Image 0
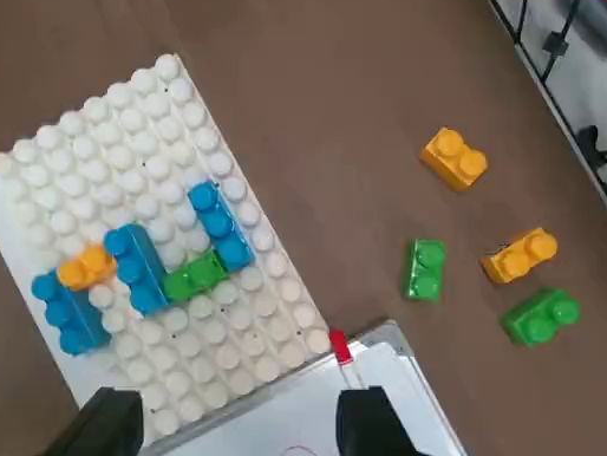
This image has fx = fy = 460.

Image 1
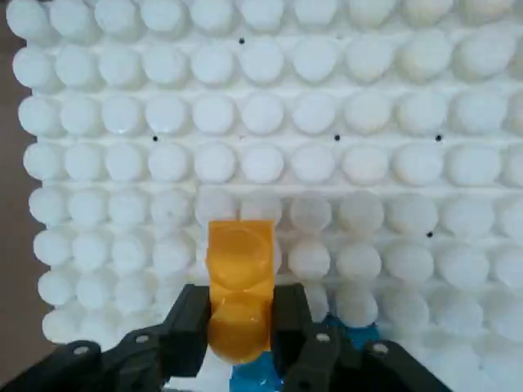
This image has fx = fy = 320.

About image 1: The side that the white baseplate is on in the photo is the right.
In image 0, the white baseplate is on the left.
